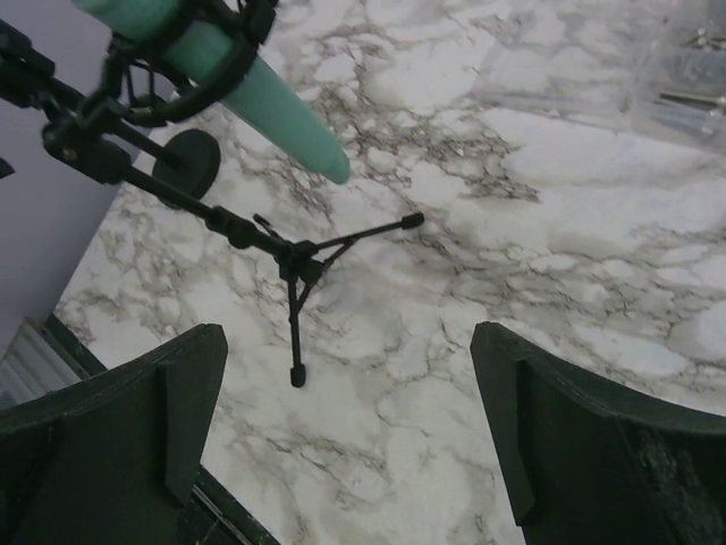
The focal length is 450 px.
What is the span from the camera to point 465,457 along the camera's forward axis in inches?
13.86

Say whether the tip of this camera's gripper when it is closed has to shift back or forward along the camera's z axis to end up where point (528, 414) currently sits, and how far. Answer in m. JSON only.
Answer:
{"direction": "back", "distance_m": 0.050}

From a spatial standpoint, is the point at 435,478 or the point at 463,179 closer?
the point at 435,478

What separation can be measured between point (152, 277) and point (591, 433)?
58.0 cm

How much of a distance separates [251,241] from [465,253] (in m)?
0.19

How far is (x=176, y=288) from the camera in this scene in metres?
0.54

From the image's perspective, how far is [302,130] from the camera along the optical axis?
0.27 m

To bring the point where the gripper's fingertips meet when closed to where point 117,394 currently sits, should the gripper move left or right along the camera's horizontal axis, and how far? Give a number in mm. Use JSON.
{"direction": "left", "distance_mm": 43}

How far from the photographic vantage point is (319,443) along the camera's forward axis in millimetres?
408

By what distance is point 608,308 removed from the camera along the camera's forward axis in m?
0.34

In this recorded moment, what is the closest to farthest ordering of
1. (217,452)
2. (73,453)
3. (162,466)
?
(73,453) → (162,466) → (217,452)

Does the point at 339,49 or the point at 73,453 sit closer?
the point at 73,453

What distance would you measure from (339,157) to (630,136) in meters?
0.24

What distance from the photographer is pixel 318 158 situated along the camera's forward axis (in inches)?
11.61

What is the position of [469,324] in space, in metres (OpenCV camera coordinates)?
(0.087, 0.042, 0.378)

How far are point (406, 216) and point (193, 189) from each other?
0.933ft

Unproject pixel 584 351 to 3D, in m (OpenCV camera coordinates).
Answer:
(0.166, 0.058, 0.335)

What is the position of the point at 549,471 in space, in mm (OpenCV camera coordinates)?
(37, 39, 88)

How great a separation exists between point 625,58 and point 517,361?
391 millimetres

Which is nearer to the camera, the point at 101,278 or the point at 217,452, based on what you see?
the point at 217,452

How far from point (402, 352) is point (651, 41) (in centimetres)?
34.0

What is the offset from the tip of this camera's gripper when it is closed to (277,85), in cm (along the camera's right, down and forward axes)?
(-4.3, -12.4, 9.5)

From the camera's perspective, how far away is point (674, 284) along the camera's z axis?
1.056 ft

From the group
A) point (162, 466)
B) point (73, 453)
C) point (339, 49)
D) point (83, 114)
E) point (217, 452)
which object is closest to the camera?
point (73, 453)

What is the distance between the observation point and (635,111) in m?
0.36

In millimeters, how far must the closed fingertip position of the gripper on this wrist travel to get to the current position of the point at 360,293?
281

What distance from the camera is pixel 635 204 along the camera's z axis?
34.7 centimetres
